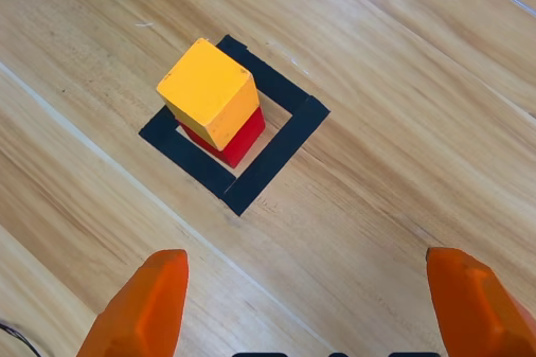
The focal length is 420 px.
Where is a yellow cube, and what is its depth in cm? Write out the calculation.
Pixel: (208, 90)
Edge pixels: (175, 65), (244, 121)
Apparent size = sqrt((244 - 175)**2 + (121 - 65)**2) = 89 px
Actual size ~ 5.0 cm
Depth = focal length * actual size / apparent size = 420 * 5.0 / 89 = 23.6 cm
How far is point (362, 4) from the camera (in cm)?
31.5
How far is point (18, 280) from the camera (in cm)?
30.0
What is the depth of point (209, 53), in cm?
23.0
